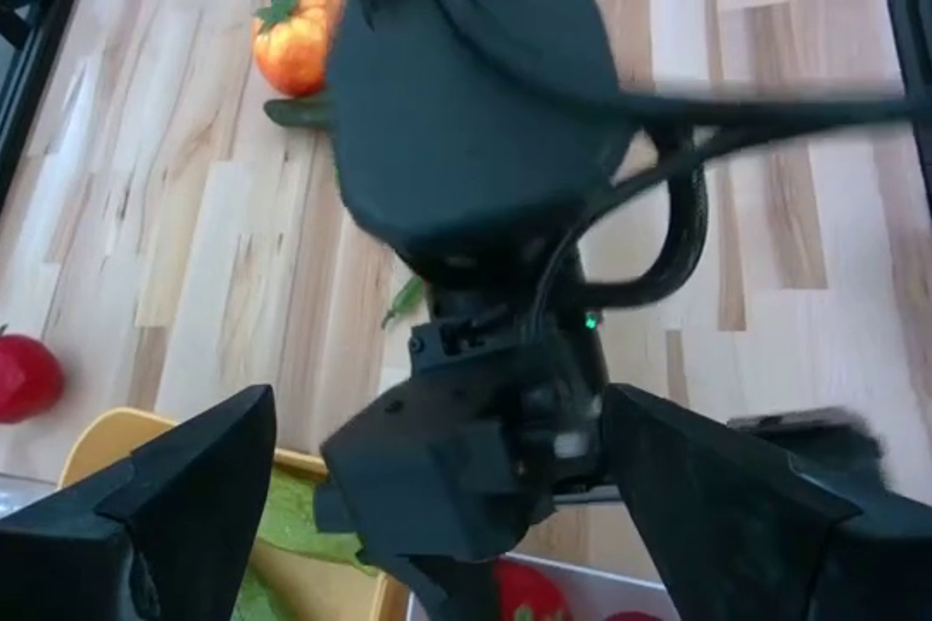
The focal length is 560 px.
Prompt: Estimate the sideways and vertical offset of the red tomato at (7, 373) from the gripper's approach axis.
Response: You'd move 11 in to the left and 5 in down.

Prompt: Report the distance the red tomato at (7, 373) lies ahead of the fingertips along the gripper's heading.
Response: Approx. 11 in.

